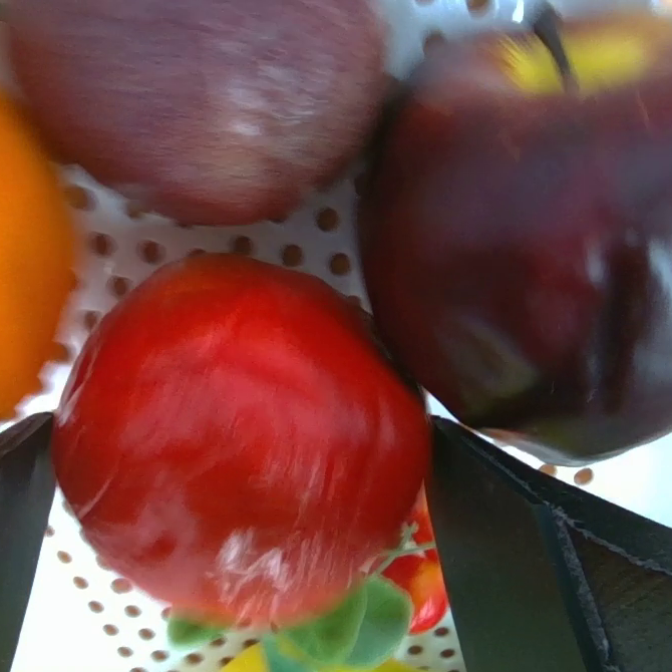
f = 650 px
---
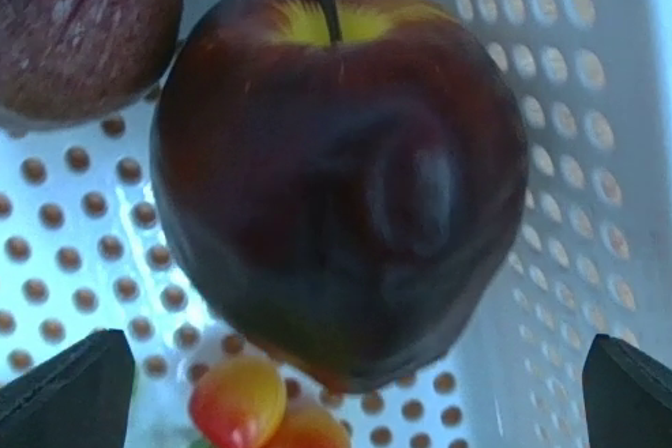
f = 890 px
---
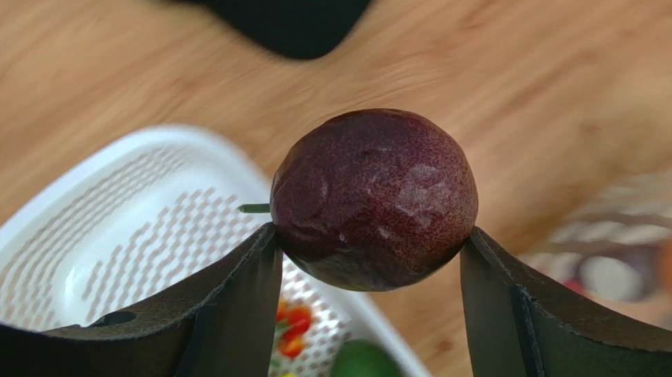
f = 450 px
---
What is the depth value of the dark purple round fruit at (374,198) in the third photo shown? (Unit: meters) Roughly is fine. 0.12 metres
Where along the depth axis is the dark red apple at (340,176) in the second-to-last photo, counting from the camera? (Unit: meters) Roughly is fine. 0.14 metres
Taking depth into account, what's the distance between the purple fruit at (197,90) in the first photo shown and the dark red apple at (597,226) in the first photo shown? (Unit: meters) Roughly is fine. 0.06 metres
